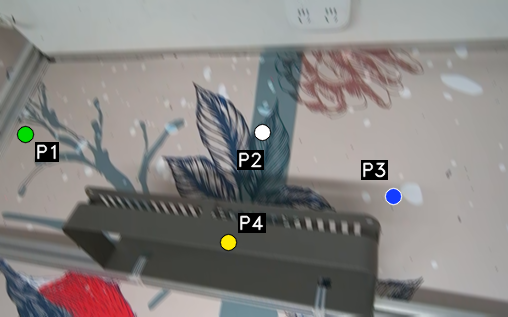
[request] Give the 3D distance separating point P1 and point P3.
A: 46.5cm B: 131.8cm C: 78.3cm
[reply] C
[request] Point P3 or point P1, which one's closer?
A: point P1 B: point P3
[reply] B
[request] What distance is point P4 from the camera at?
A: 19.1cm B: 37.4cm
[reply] B
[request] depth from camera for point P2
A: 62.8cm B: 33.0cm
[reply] A
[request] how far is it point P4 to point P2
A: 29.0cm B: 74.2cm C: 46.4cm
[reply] A
